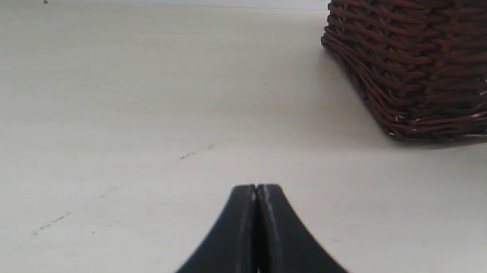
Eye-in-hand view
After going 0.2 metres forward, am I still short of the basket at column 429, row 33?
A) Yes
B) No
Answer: A) Yes
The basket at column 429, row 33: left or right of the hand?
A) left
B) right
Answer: B) right
